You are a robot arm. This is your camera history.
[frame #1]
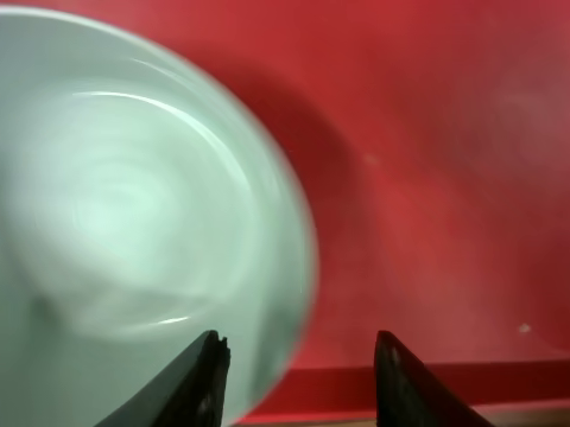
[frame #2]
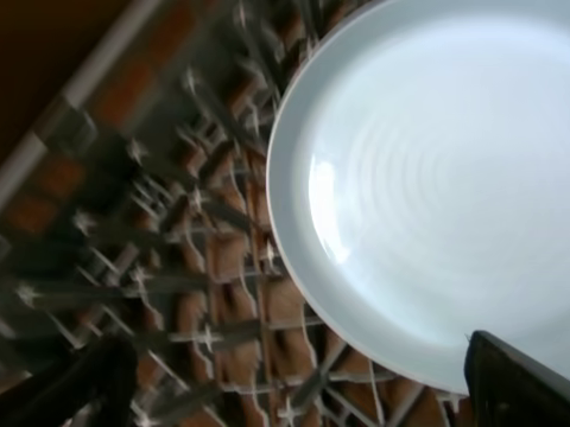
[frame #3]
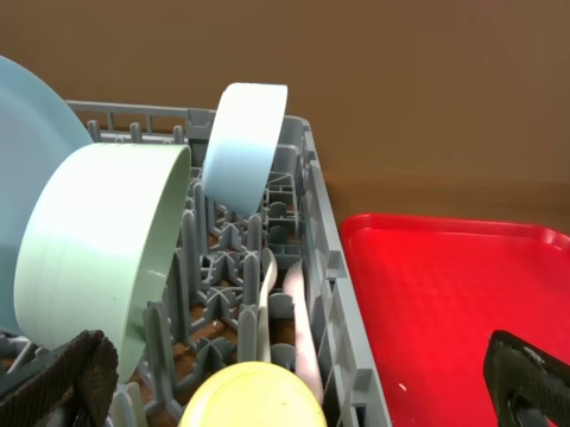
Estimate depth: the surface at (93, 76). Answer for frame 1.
The camera is 11.6 centimeters from the surface at (93, 76).
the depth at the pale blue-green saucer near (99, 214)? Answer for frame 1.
It's 13.4 centimeters away.
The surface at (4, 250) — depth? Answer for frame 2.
I'd say 26.5 centimeters.
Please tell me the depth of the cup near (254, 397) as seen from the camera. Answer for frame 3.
About 15.1 centimeters.
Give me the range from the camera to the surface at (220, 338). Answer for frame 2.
I'd estimate 28.4 centimeters.
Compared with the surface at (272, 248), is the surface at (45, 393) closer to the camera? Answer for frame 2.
Yes.
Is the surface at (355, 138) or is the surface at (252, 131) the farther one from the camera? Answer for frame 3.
I'd go with the surface at (355, 138).
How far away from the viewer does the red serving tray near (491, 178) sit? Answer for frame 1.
That's 14.4 centimeters.
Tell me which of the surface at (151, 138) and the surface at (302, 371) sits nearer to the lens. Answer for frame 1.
Closer: the surface at (151, 138)
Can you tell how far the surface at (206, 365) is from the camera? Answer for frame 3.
Close to 26.9 centimeters.
